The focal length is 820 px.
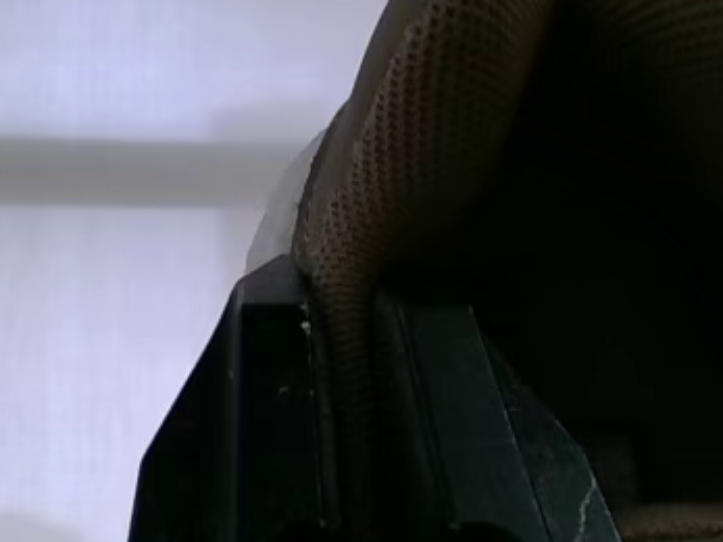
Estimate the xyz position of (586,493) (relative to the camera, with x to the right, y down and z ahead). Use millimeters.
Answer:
(17, 17, 68)

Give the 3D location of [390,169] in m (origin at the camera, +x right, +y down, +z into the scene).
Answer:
(0.003, -0.010, 0.081)

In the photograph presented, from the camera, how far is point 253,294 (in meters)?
0.079

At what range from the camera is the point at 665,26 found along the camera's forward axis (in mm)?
86

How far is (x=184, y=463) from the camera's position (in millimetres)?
67

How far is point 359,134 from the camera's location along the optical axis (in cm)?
8.0

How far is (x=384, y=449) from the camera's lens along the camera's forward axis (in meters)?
0.072

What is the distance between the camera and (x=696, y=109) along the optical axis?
3.53 inches

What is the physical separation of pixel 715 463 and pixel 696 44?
0.160 feet

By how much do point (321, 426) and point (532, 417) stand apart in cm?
1.8

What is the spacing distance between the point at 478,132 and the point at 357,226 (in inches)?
0.60

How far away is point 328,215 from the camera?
0.266ft

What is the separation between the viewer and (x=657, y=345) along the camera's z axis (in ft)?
0.347

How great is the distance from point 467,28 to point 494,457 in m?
0.039

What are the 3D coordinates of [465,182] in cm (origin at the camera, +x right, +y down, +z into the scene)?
(1.0, -0.9, 8.5)

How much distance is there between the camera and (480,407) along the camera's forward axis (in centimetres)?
7.2

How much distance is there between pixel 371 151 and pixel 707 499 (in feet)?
0.189
